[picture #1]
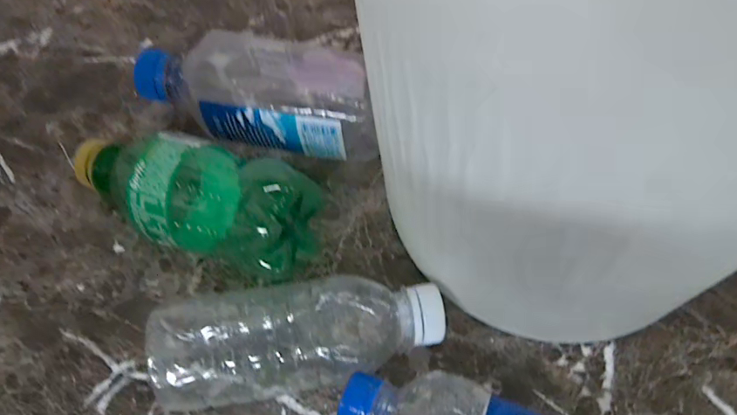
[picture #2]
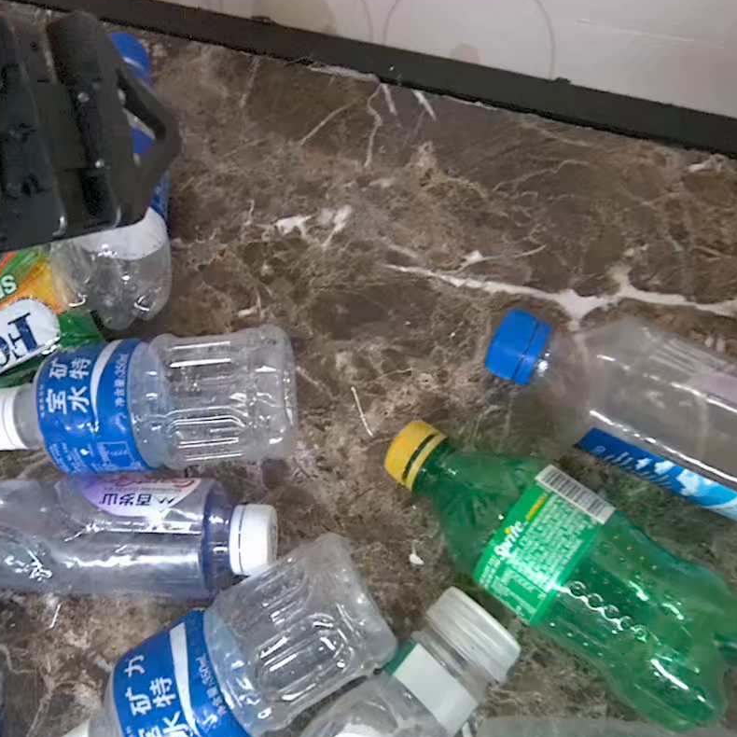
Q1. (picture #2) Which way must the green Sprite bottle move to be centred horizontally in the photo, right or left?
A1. left

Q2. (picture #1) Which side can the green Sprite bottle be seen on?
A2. left

